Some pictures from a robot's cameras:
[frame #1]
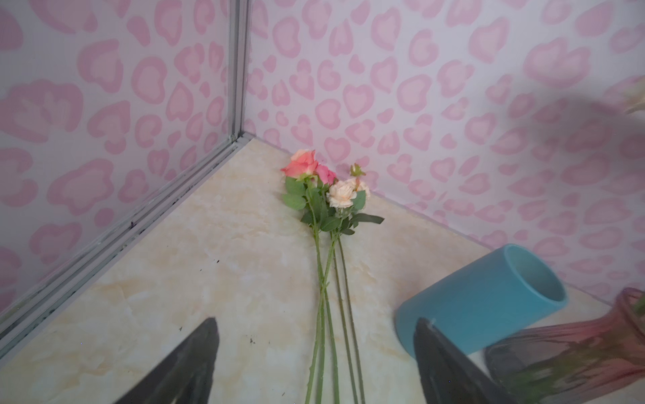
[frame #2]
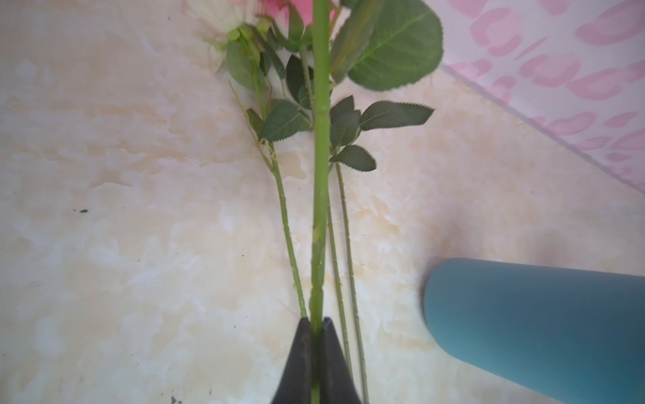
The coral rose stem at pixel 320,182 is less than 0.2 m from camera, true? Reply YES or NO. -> YES
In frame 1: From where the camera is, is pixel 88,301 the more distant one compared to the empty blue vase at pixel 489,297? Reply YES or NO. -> YES
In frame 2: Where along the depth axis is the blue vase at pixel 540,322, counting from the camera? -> The camera is 0.154 m from the blue vase at pixel 540,322.
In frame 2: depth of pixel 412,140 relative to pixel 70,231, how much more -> Just about 0.123 m.
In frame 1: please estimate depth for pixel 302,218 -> Somewhere near 0.446 m.
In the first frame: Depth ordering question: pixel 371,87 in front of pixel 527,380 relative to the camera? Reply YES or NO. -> NO
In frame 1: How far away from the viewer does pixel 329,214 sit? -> The depth is 0.490 m.
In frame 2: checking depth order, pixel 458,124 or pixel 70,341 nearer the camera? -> It looks like pixel 70,341 is nearer.
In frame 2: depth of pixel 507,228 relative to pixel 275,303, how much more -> Estimated 0.114 m.
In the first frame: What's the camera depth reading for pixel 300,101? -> Estimated at 0.573 m.
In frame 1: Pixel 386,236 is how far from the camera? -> 0.528 m from the camera.
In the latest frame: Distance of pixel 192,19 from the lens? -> About 0.228 m.
